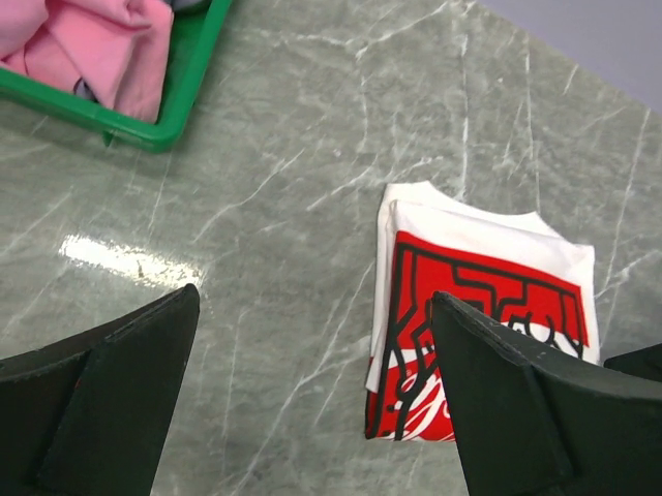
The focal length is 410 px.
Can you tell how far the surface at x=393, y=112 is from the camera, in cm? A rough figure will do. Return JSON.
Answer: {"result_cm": 42}
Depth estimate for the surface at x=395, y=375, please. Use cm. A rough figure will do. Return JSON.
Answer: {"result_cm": 34}
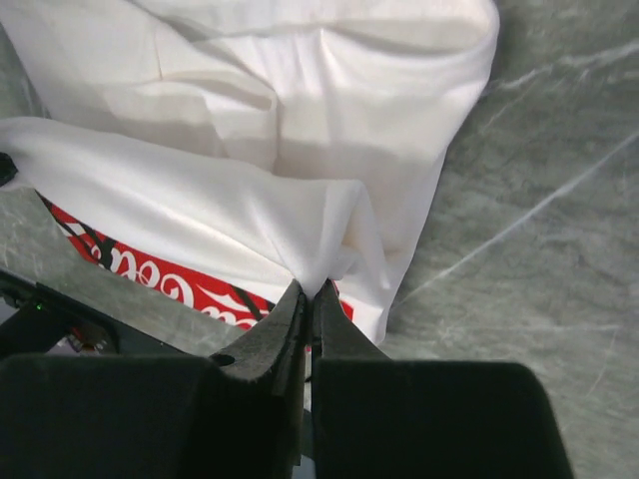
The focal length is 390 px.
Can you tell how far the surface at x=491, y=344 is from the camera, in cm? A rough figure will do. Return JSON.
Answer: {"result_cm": 25}
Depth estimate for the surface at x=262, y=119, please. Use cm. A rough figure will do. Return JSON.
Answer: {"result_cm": 20}
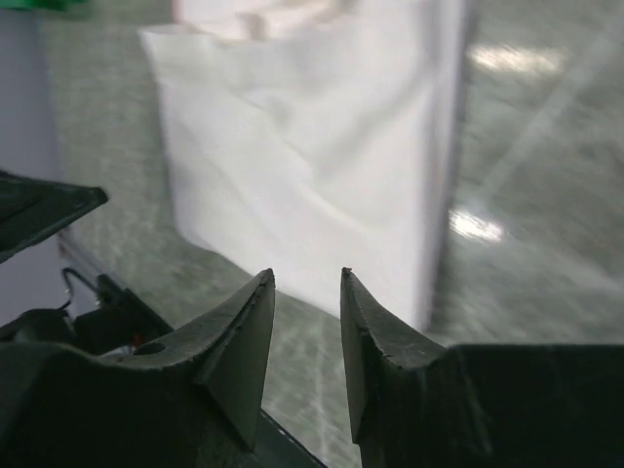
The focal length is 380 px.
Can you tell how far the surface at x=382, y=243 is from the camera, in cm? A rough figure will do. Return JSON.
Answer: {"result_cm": 24}
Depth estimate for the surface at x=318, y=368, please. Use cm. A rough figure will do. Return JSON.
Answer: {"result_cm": 31}
